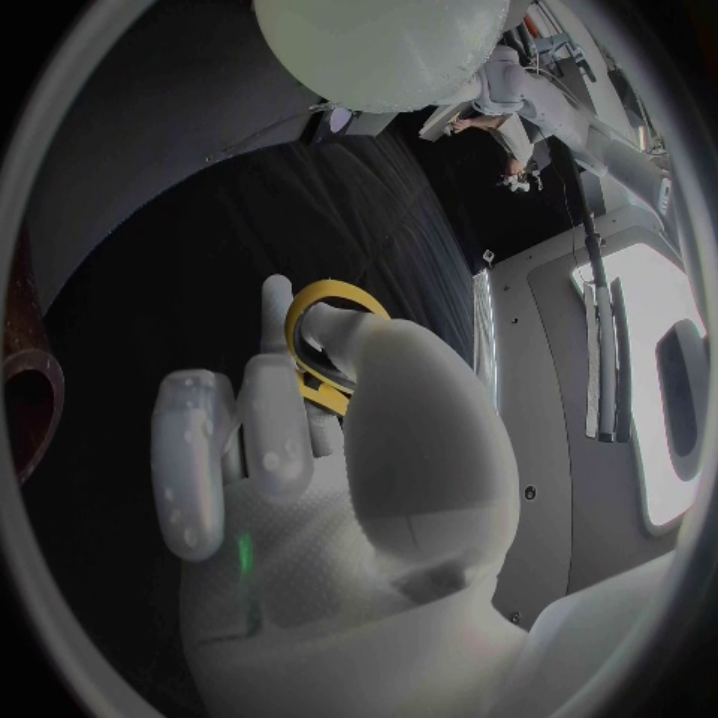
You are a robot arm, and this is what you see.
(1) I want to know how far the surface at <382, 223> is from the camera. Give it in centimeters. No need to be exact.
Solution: 98 centimeters
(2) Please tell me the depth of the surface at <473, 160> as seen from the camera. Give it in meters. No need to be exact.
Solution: 1.63 meters
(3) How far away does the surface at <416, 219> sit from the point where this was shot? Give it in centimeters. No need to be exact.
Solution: 135 centimeters
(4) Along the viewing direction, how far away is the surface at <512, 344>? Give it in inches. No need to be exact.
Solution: 59 inches
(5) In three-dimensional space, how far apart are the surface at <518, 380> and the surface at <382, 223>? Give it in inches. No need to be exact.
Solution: 56 inches
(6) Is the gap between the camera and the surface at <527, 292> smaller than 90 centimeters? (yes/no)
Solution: no
